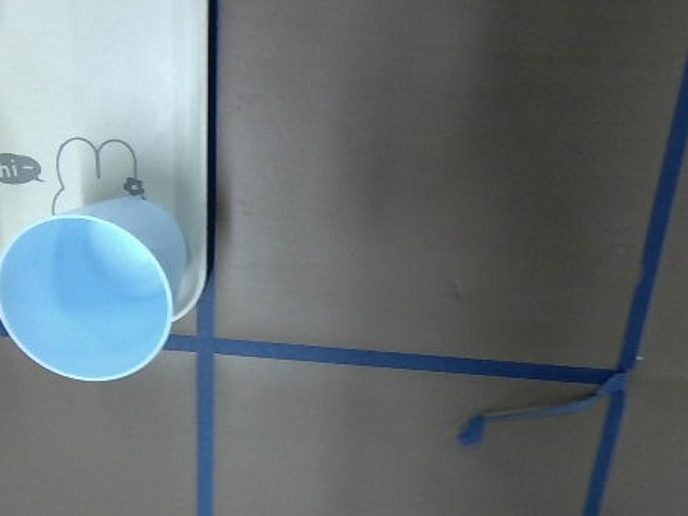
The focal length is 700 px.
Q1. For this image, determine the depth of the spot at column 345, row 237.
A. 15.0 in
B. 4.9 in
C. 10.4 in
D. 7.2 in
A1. A.

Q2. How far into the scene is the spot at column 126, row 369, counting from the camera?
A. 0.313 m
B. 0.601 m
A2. A.

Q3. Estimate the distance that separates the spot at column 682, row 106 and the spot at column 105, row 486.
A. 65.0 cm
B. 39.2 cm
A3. B.

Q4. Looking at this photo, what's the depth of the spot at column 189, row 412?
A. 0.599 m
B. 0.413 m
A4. B.

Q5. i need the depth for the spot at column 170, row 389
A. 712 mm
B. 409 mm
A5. B.

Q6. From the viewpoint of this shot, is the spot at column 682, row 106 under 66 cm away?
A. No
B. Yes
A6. B.

